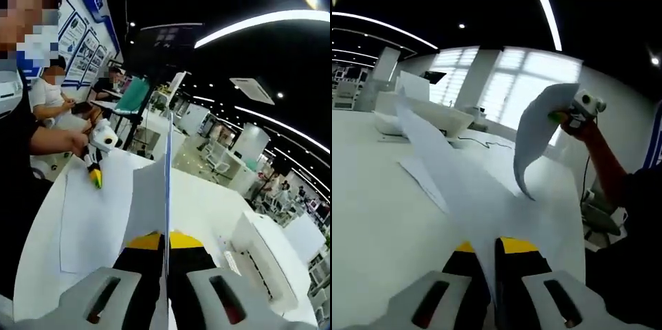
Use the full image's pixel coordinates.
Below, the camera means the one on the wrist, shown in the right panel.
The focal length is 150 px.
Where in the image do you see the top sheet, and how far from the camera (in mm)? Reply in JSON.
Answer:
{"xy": [534, 141], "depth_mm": 319}

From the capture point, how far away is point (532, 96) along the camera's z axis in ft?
8.121

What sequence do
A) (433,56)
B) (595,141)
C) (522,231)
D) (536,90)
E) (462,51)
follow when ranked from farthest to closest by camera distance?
1. (433,56)
2. (462,51)
3. (536,90)
4. (595,141)
5. (522,231)

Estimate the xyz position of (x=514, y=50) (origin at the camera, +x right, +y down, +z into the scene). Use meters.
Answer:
(0.397, -2.431, 2.512)

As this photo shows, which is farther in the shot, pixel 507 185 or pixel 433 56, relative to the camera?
pixel 433 56

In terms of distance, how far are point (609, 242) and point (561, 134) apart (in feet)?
6.400

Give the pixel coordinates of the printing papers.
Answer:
(469, 192)

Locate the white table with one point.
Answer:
[332, 210]

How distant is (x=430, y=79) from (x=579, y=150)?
9.573ft

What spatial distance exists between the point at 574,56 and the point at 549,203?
2.946m

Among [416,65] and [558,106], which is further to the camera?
[416,65]

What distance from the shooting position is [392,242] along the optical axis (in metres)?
0.118

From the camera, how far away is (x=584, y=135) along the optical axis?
38.8 cm

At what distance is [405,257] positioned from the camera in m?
0.111

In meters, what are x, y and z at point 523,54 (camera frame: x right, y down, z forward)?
(0.558, -2.272, 2.447)

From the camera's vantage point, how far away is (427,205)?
20.8 centimetres

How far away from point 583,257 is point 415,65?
6.018 m

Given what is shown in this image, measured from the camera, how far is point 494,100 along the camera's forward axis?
2.791 m

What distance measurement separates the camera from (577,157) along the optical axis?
222.4cm

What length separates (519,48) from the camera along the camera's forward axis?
8.116ft
